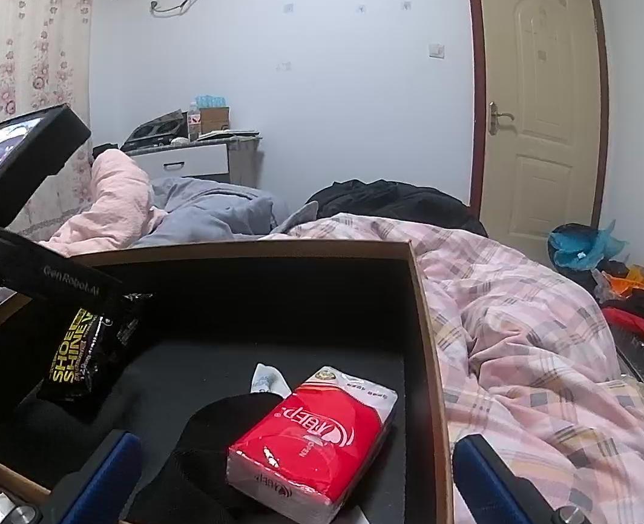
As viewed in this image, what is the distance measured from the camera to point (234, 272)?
0.313 metres

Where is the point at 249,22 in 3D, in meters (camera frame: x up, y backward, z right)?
(1.464, -1.886, -0.386)

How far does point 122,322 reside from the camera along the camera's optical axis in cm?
31.0

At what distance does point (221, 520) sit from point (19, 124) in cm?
25.9

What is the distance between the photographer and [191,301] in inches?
13.13

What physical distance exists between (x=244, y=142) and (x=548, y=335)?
74.95 inches

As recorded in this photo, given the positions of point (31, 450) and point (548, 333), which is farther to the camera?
point (548, 333)

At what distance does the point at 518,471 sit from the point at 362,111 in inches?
83.45

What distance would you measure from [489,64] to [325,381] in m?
2.275

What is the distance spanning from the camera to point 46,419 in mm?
223

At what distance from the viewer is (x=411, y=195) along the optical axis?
3.599ft

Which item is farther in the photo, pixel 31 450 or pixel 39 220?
pixel 39 220

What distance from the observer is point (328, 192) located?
116.0cm

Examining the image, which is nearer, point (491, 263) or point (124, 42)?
point (491, 263)

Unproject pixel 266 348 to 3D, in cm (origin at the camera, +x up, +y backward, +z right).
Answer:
(-7.3, -30.7, -4.7)

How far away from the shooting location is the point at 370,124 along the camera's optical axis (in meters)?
2.045

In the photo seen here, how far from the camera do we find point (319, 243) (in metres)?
0.291

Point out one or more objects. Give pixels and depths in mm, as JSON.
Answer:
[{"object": "tissue pack", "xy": [308, 440], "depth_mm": 159}, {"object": "closed door", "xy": [538, 101], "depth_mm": 1845}, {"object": "black cloth", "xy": [206, 464], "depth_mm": 160}]
